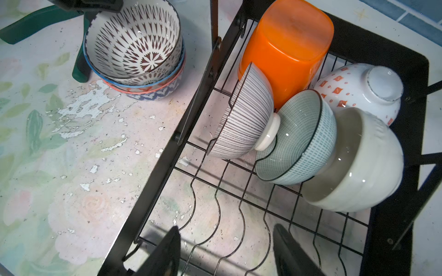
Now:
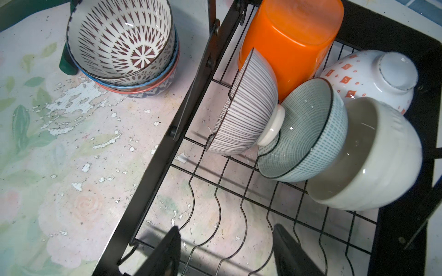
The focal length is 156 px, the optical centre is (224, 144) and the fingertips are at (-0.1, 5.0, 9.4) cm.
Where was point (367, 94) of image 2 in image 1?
[356, 104]
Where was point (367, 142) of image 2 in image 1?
[355, 148]
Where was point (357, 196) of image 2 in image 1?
[345, 197]
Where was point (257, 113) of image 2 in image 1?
[254, 121]
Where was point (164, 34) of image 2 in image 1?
[173, 43]
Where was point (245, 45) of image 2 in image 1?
[245, 57]
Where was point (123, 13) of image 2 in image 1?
[138, 23]
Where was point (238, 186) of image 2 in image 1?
[236, 188]
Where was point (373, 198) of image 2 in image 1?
[359, 199]
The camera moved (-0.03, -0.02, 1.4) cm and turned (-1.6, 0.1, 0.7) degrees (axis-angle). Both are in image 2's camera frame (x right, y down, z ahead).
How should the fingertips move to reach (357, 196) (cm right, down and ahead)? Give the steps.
Same point in image 1: (345, 197)
Lens distortion: small
Corrected for the turn = (345, 197) rotated by (1.6, -0.1, -0.7) degrees = (344, 191)
Disparity in x = 344 - 357 = -13 px
Pixels from centre = 344 - 224 = 120 px
Depth = (focal length * move right - pixels from centre * move ahead) / disparity = (156 * (-0.03) - 120 * 1.4) / (-13) = (-4.68 - 168) / (-13) = -172.68 / (-13) = 13.3 cm
Right of the camera: about 11.3 cm
Down from the camera: about 4.1 cm
From the fingertips = (right, down, depth) - fingertips = (11.3, 4.1, 13.3) - (-0.1, 5.0, 9.4) = (11.4, -0.9, 3.9) cm
Would the fingertips close on that exact spot? no
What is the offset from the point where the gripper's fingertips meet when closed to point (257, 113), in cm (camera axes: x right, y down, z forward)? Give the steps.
Same point in image 1: (254, 121)
Lens distortion: small
Corrected for the turn = (254, 121) rotated by (1.6, -0.1, -0.7) degrees = (254, 116)
Disparity in x = 254 - 257 = -3 px, too small to triangulate
Depth: about 13.1 cm
Right of the camera = (x - centre x) * depth / focal length = (257 - 224) * 13.1 / 156 = 2.8 cm
Down from the camera = (y - centre y) * depth / focal length = (113 - 144) * 13.1 / 156 = -2.6 cm
From the fingertips = (right, down, depth) - fingertips = (2.8, -2.6, 13.1) - (-0.1, 5.0, 9.4) = (2.9, -7.6, 3.7) cm
Would the fingertips close on that exact spot? no
